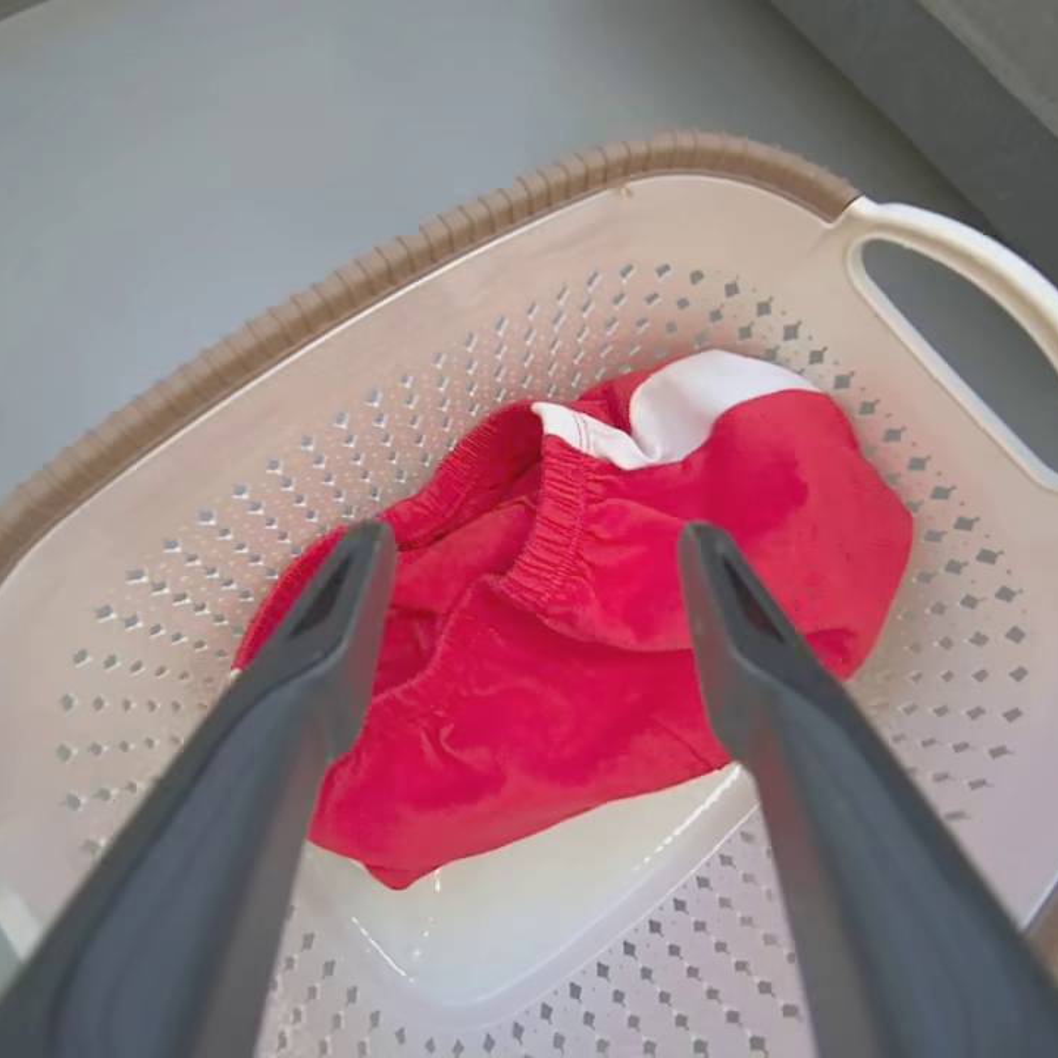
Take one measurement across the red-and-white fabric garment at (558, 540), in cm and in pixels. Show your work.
Physical span ≈ 15.0 cm
Edges: (508, 406), (653, 790)
Apparent span = sqrt((653 - 508)^2 + (790 - 406)^2) = 410 px
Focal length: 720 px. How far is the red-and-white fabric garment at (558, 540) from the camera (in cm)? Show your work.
Depth = focal length * physical span / apparent span = 720 * 15.0 / 410 = 26.3 cm
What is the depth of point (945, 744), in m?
0.235
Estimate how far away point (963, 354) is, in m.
0.379
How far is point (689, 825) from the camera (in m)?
0.288
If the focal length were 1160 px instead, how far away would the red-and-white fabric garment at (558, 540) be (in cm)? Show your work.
Depth = focal length * physical span / apparent span = 1160 * 15.0 / 410 = 42.4 cm
